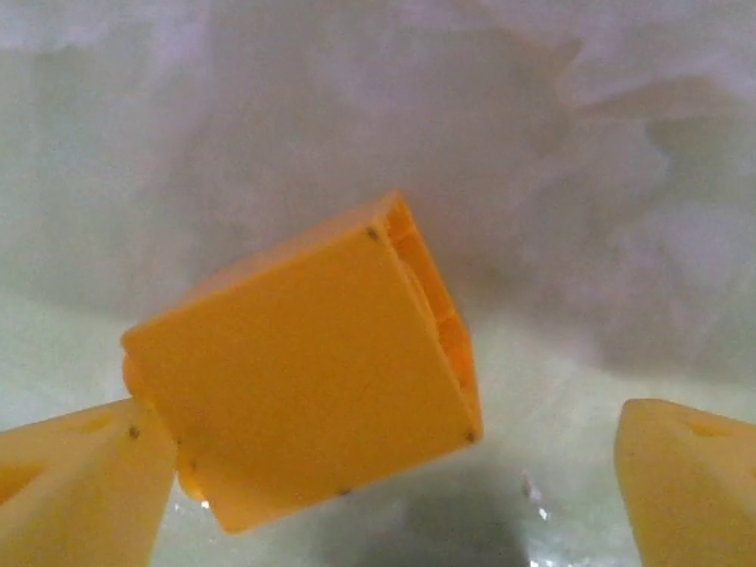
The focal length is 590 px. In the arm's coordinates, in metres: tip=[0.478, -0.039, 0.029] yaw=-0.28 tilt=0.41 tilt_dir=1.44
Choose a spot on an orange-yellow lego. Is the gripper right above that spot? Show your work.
Orange-yellow lego: at (301, 364)
Going straight down, the gripper lands at: (394, 390)
Gap right in the picture ≈ -0.013 m
Gap up in the picture ≈ 0.008 m
Picture right, in the arm's axes = (cos(yaw), sin(yaw)) = (cos(-0.28), sin(-0.28)) = (0.961, -0.276)
Picture up, in the arm's axes = (-sin(yaw), cos(yaw)) = (0.276, 0.961)
Move = gap right · picture right + gap up · picture up = -0.013 · (0.961, -0.276) + 0.008 · (0.276, 0.961) = (-0.010, 0.011) m
Target = tip + move = (0.478, -0.039) + (-0.010, 0.011) = (0.468, -0.028) m
Length of the move = √((-0.010)² + 0.011²) = 0.015 m
Lined up (within 0.02 m)? 0.015 < 0.02, so yes
